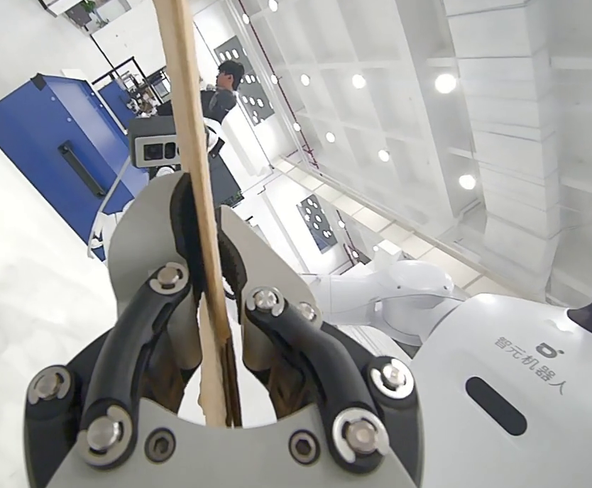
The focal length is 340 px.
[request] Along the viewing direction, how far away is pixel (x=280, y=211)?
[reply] 7.20 meters
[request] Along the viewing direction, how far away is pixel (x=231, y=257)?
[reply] 0.11 meters
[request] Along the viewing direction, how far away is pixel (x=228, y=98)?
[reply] 2.44 meters
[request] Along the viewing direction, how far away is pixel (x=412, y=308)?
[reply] 0.60 meters
